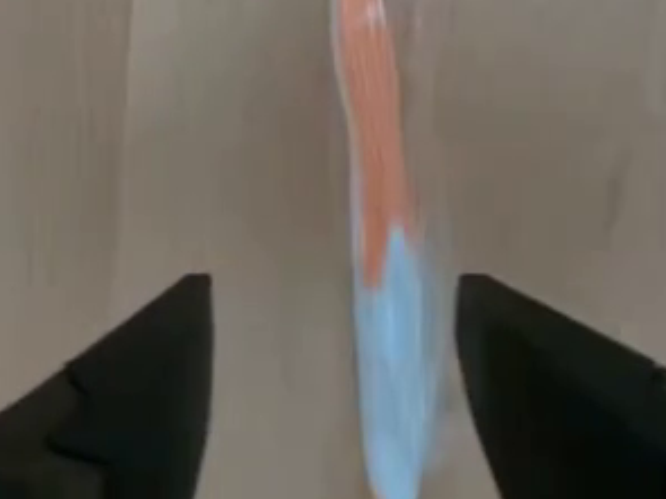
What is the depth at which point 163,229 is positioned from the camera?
0.141 metres

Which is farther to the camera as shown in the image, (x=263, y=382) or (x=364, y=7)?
(x=263, y=382)

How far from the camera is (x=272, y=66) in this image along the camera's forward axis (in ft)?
0.435

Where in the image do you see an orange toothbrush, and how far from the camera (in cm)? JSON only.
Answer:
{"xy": [373, 269], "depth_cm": 14.4}

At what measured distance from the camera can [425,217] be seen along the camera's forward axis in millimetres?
141

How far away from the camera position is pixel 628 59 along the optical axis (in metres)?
0.133

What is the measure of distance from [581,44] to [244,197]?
6.7cm

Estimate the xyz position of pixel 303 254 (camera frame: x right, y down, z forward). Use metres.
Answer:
(-0.006, 0.001, 0.143)

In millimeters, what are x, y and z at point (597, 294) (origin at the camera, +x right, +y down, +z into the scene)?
(50, 8, 145)

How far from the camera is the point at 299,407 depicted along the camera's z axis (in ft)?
0.498

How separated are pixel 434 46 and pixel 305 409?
2.99 inches

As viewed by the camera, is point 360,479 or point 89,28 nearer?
point 89,28

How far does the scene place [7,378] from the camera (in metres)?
0.150

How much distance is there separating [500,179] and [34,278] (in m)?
0.093

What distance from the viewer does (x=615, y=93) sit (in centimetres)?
13.5

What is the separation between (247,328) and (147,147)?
1.60 inches

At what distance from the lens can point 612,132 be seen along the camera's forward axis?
0.448 feet
